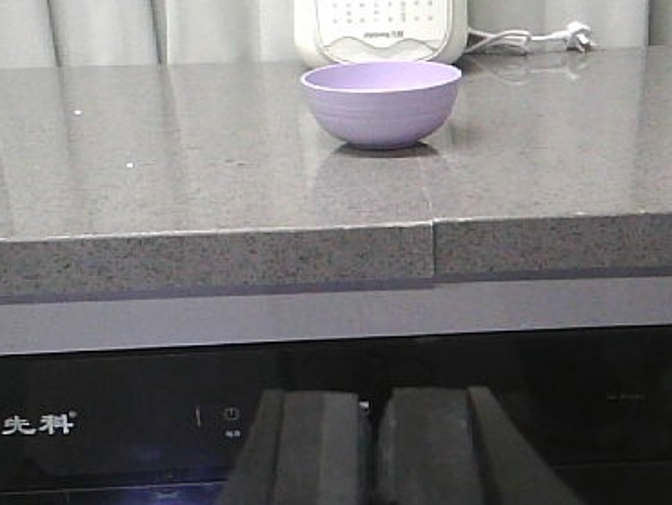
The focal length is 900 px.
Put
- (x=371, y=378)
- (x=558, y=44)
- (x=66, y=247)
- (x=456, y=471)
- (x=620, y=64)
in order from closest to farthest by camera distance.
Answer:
1. (x=456, y=471)
2. (x=66, y=247)
3. (x=371, y=378)
4. (x=620, y=64)
5. (x=558, y=44)

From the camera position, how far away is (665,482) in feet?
2.19

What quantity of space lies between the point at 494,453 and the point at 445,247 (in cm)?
49.1

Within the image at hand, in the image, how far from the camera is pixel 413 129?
0.72 m

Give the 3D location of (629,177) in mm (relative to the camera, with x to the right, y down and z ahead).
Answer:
(213, -55, 644)

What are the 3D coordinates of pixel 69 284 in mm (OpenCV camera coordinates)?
(-174, 21, 603)

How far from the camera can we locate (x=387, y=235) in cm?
58.1

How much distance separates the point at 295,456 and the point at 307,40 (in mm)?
949

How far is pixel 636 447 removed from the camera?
0.66 metres

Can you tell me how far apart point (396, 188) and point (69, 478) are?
12.56 inches

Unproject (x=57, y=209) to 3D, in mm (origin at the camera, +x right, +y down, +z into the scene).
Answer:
(-195, -30, 642)

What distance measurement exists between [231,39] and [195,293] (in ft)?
2.13

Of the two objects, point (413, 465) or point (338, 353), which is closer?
point (413, 465)

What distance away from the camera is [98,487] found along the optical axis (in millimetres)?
678

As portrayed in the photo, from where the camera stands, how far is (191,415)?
655 millimetres

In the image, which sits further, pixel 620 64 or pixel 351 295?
pixel 620 64

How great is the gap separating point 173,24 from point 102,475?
0.67m

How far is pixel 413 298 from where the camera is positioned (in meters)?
0.61

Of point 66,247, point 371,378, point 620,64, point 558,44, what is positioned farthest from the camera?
point 558,44

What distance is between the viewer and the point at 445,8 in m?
0.97

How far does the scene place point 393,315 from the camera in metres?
0.62

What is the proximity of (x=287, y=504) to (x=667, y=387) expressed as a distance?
0.60 metres

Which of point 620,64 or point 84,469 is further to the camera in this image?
point 620,64
